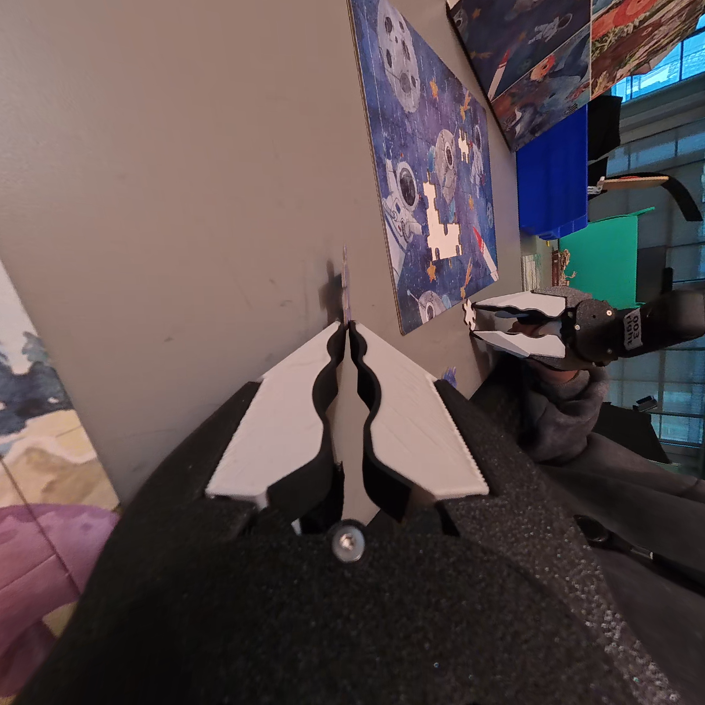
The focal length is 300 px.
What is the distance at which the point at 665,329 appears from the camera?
260mm

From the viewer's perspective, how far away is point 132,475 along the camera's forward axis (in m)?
0.09

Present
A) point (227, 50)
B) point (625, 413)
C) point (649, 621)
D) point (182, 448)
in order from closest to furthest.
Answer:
point (182, 448) → point (227, 50) → point (649, 621) → point (625, 413)

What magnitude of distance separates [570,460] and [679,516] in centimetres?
12.1

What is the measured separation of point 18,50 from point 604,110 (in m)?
4.12

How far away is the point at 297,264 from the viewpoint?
0.444ft

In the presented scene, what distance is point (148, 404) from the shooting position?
0.294ft

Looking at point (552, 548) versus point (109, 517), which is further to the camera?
point (109, 517)

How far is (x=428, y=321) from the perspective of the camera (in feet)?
0.81

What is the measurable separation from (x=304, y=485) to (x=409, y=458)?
2.6 centimetres

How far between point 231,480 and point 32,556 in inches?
2.05

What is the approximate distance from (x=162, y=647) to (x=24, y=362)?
0.07 meters

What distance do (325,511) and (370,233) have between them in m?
0.16

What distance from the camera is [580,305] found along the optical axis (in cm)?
33.0

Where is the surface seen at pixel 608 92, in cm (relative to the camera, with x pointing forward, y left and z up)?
(433.9, -375.0, 382.4)

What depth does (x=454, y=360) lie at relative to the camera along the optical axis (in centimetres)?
29.7

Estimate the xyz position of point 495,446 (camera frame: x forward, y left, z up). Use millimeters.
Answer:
(74, -36, -23)

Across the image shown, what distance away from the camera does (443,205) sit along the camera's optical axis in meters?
0.27

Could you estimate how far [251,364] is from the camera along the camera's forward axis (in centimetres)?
11.7

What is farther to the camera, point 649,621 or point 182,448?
point 649,621

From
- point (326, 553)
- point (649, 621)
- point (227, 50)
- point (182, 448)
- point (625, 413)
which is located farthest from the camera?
point (625, 413)

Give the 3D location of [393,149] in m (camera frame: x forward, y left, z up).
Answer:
(0.201, -0.027, 0.138)

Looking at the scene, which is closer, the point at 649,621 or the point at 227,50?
the point at 227,50
